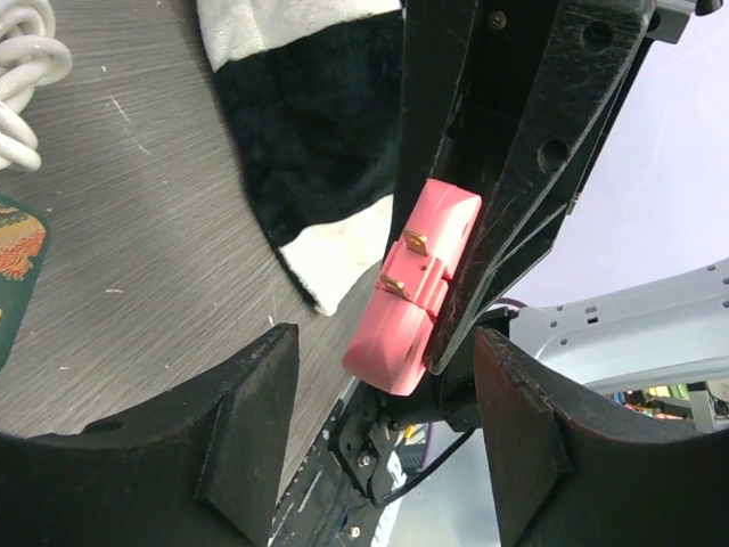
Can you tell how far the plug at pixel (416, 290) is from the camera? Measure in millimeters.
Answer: 134
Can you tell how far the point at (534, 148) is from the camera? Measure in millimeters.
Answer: 142
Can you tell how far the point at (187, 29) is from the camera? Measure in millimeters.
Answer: 375
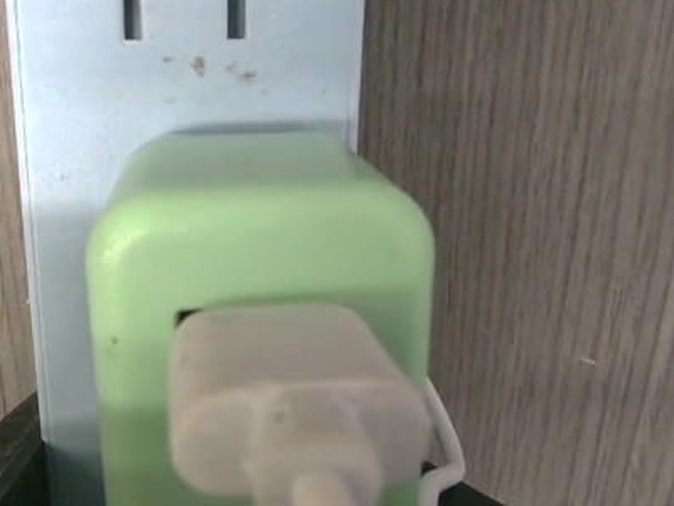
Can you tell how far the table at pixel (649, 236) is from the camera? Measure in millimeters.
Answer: 146
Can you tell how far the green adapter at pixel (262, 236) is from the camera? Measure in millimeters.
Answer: 72
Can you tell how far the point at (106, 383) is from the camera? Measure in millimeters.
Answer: 74
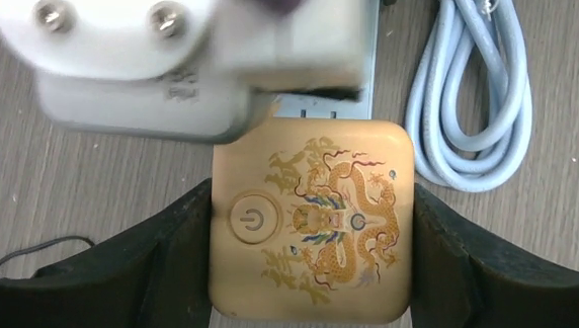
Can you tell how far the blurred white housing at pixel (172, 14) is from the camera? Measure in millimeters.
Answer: 63
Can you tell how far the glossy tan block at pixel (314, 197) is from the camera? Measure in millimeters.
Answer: 114
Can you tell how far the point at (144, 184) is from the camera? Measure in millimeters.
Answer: 239
